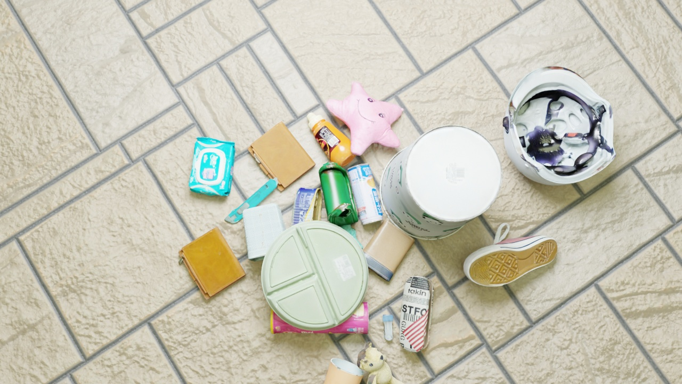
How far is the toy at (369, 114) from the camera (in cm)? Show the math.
Opposite edges: (354, 82), (390, 147)
Real size parallel to the image plane ≈ 17.2 cm
Apparent size = √((390 − 354)² + (147 − 82)²) = 74 px
Focal length ≈ 490 px
Depth = focal length × real size ÷ apparent size = 490 × 17.2 ÷ 74 = 113.9 cm
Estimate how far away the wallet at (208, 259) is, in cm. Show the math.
Opposite edges: (197, 238), (226, 287)
Real size parallel to the image plane ≈ 12.9 cm
Apparent size = √((226 − 197)² + (287 − 238)²) = 57 px
Depth = focal length × real size ÷ apparent size = 490 × 12.9 ÷ 57 = 110.9 cm
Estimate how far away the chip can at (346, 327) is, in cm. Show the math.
Opposite edges: (270, 318), (369, 318)
Real size parallel to the image plane ≈ 21.6 cm
Apparent size = 369 − 270 = 99 px
Depth = focal length × real size ÷ apparent size = 490 × 21.6 ÷ 99 = 106.9 cm
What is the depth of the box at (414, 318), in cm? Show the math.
Opposite edges: (419, 276), (411, 351)
Real size parallel to the image plane ≈ 17.0 cm
Apparent size = √((419 − 411)² + (351 − 276)²) = 75 px
Depth = focal length × real size ÷ apparent size = 490 × 17.0 ÷ 75 = 111.1 cm
